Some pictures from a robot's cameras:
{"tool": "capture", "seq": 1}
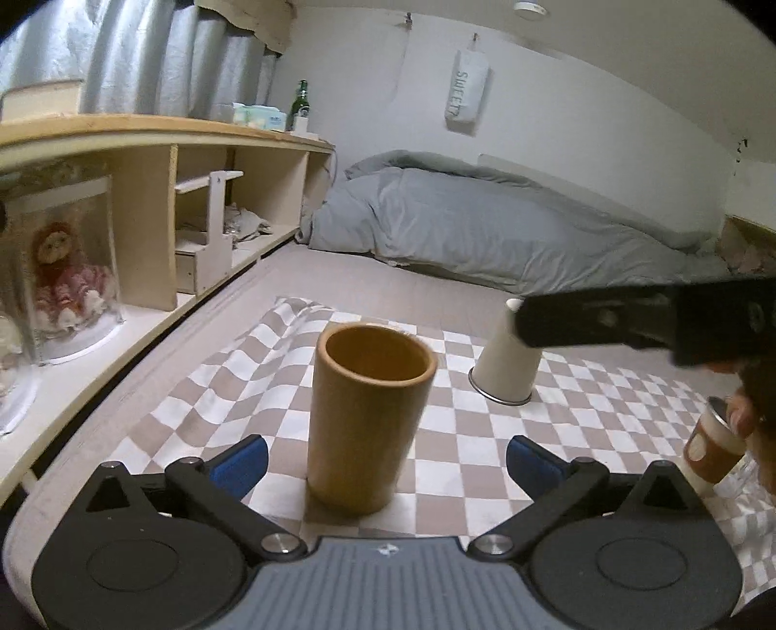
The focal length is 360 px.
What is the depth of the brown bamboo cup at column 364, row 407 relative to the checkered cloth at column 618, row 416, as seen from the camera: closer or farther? closer
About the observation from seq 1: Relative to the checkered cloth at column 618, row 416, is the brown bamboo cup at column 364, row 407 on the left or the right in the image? left
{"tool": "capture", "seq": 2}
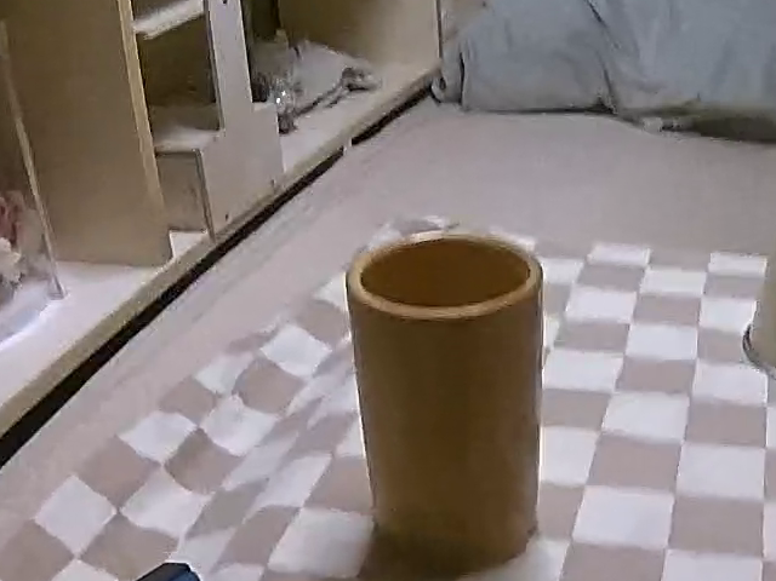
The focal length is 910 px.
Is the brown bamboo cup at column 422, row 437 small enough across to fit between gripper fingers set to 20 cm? Yes
